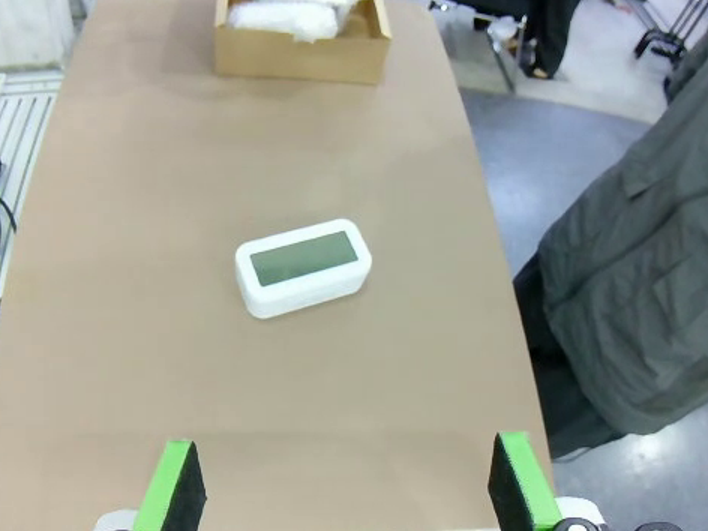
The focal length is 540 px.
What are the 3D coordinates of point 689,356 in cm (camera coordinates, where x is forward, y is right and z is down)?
(56.4, 40.4, 10.4)

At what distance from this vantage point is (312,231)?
0.578m

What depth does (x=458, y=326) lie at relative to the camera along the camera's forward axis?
0.609 metres

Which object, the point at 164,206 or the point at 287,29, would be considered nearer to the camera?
the point at 164,206

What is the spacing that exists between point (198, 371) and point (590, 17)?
10.968 ft

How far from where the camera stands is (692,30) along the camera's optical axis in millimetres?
2822

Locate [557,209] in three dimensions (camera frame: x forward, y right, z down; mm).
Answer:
(1993, 780, -221)

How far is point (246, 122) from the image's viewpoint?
27.67 inches

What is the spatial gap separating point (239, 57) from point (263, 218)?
258 millimetres

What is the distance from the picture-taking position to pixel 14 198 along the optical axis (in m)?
0.720

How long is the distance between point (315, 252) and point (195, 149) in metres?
0.232

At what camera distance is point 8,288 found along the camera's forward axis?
52.2cm

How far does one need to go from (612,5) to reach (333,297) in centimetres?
358.2

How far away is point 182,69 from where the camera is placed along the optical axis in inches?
29.00

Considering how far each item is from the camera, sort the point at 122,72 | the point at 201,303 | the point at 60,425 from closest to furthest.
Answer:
1. the point at 60,425
2. the point at 201,303
3. the point at 122,72

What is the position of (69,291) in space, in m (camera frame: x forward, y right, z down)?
(0.536, -0.308, 0.026)

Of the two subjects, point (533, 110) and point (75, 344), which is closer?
point (75, 344)

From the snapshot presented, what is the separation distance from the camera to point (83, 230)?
1.892 ft

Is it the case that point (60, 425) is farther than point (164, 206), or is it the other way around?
point (164, 206)

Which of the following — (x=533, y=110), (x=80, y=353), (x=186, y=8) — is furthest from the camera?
(x=533, y=110)

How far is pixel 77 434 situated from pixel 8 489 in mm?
94

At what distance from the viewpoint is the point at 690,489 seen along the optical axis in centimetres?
145.7

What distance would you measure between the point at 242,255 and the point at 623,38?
10.691 feet
